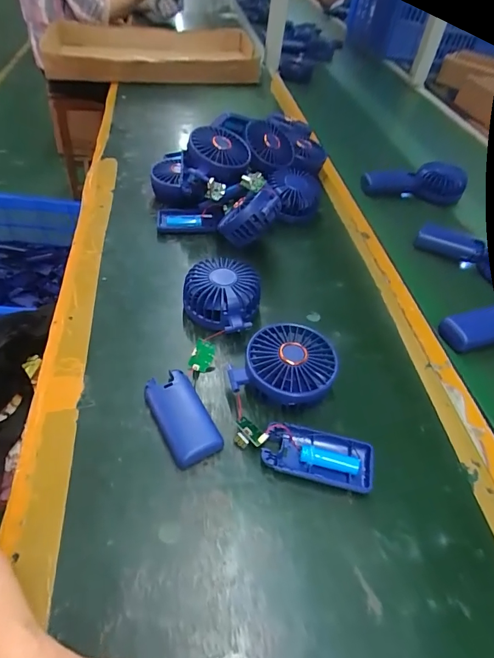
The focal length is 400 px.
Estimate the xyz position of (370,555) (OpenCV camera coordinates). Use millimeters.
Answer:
(96, 176, 313)

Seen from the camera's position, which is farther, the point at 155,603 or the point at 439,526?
the point at 439,526

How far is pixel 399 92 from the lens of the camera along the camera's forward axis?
1264 millimetres

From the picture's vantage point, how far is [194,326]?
0.452 m

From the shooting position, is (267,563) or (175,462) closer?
(267,563)

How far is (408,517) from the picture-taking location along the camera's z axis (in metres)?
0.334

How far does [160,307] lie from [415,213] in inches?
20.12

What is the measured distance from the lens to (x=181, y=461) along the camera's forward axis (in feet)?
1.108

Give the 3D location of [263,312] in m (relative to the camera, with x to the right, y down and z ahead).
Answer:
(0.020, -0.020, 0.486)

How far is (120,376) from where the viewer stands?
15.78 inches

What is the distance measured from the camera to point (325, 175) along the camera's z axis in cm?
73.0

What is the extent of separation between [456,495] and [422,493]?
0.096 feet

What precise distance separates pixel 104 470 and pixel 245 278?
24.4cm

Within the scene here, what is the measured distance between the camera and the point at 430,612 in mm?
288

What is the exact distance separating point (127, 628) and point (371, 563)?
181 millimetres

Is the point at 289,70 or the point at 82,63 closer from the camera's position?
the point at 82,63

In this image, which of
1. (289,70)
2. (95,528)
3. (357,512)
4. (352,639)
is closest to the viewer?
(352,639)

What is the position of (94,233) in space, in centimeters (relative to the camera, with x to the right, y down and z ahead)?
(-21.1, -13.2, 55.7)

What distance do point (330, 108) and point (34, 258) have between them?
1.027 meters

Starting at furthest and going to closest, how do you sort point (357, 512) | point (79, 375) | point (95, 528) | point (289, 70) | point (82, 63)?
point (289, 70), point (82, 63), point (79, 375), point (357, 512), point (95, 528)

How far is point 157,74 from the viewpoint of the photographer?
963 millimetres

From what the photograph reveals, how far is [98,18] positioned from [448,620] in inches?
65.45

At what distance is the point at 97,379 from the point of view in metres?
0.396
